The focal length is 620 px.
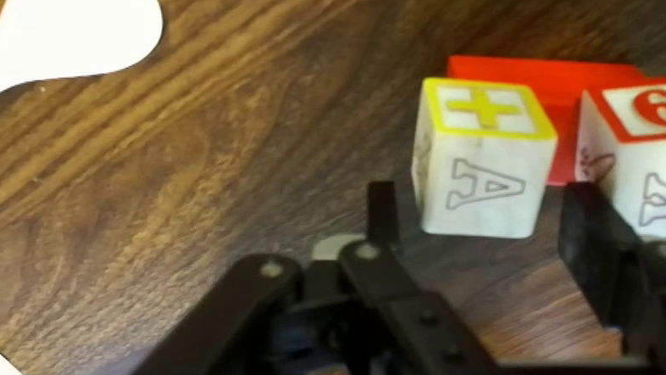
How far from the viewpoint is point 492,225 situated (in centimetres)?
15.5

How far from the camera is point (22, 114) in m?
0.210

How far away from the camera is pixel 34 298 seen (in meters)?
0.262

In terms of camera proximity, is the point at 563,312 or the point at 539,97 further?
the point at 563,312

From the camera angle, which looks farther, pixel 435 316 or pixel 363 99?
pixel 363 99

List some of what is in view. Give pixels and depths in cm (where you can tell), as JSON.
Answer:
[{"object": "red rectangular block", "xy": [535, 75]}, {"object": "white spoon", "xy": [72, 8], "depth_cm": 17.9}]

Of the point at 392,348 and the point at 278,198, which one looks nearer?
the point at 392,348

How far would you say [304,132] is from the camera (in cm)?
21.0

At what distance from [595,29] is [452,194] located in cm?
8.0

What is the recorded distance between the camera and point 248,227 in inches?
9.29

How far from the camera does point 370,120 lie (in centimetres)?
20.6

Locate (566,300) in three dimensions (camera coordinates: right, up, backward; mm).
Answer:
(96, -46, -254)

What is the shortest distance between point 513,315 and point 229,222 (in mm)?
124

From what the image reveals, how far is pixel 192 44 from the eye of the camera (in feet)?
0.633

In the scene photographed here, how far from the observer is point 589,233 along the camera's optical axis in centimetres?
14.6

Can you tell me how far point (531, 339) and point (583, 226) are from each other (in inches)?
5.28

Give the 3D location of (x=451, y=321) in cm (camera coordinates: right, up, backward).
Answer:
(1.8, -2.1, -9.6)
